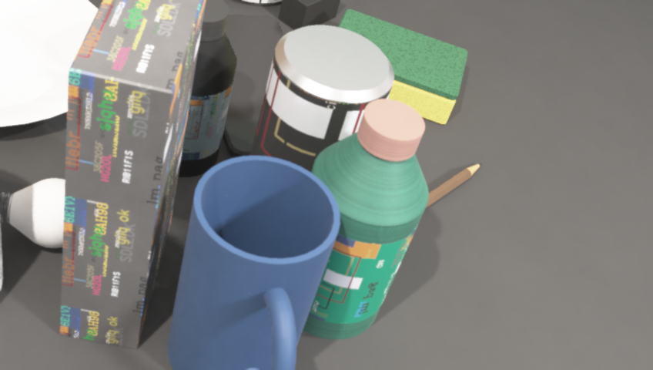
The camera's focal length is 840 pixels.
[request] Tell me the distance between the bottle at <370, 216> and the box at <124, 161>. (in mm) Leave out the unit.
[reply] 122
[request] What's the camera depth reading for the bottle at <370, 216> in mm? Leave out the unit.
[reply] 402
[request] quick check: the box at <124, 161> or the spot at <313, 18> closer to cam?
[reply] box at <124, 161>
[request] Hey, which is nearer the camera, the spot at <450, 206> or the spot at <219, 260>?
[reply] spot at <219, 260>
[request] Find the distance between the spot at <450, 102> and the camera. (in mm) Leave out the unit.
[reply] 618
